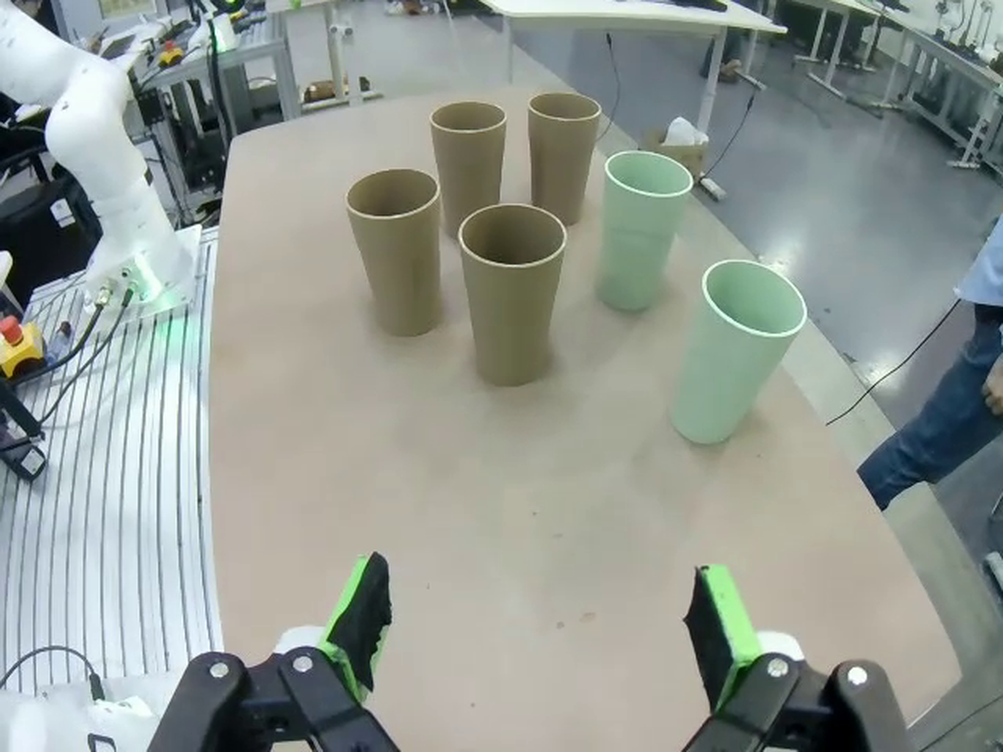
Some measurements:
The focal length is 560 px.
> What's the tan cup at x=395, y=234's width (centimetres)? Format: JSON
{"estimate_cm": 7.2}
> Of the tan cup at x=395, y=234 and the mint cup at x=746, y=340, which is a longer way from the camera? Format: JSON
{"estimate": "tan cup"}
